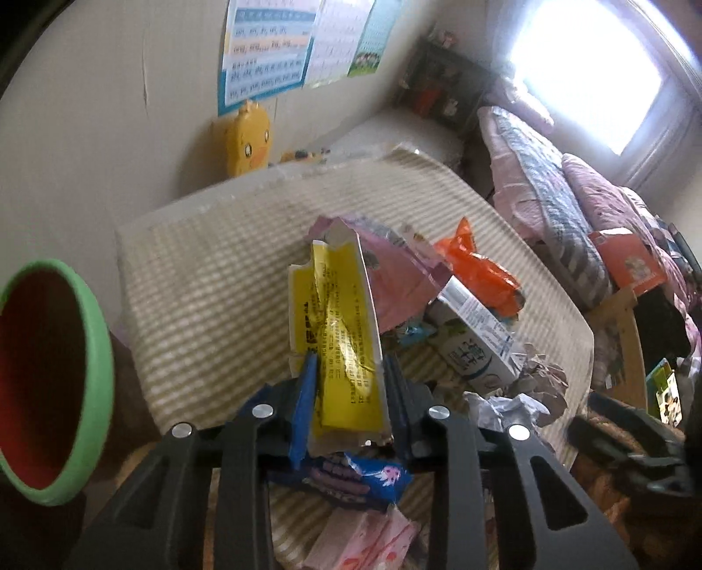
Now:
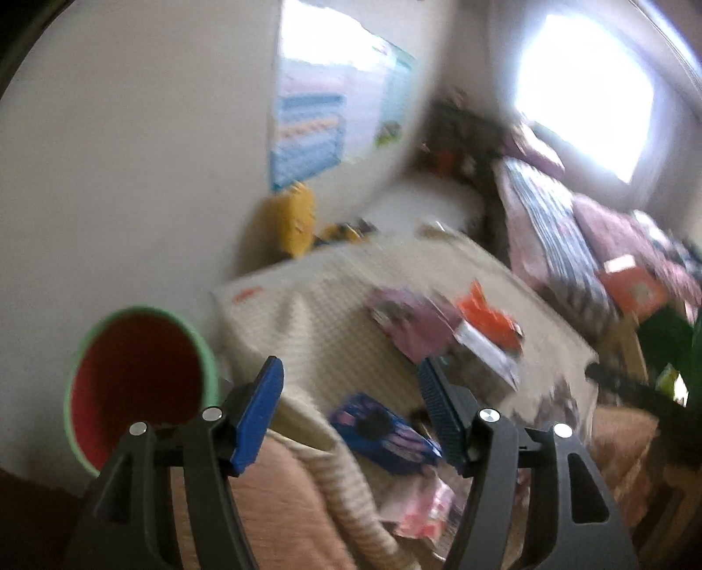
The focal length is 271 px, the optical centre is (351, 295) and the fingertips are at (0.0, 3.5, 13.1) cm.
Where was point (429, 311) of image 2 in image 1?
[399, 252]
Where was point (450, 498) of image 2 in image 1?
[408, 539]
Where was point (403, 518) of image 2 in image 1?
[341, 564]
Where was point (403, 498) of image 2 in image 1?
[342, 541]
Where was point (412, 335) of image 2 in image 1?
[373, 288]
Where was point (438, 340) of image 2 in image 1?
[413, 299]
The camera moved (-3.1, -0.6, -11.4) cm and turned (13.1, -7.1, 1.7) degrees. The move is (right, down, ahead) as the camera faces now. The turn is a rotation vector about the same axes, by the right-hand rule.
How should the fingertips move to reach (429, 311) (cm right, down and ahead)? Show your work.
In image 1: (399, 252)
Lens distortion: small
Without the rotation = (399, 252) rotated by (-13.1, 7.1, -1.7) degrees = (434, 312)
Parallax in x = 434 − 429 = 5 px, too small to triangulate
Depth ≈ 30.4 cm
Right of the camera ≈ 9.0 cm
Down from the camera ≈ 1.8 cm
From the fingertips = (right, down, depth) − fingertips = (9.0, 1.8, 30.4) − (0.0, 3.5, 13.1) = (9.0, -1.7, 17.3) cm
Between the fingers? no
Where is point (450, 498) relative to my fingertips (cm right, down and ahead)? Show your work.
In image 1: (408, 539)
Lens distortion: too large to triangulate
Depth ≈ 20.0 cm
Right of the camera ≈ 9.8 cm
Down from the camera ≈ 20.3 cm
From the fingertips = (right, down, depth) − fingertips = (9.8, 20.3, 20.0) − (0.0, 3.5, 13.1) = (9.8, 16.8, 6.9) cm
Between the fingers? no
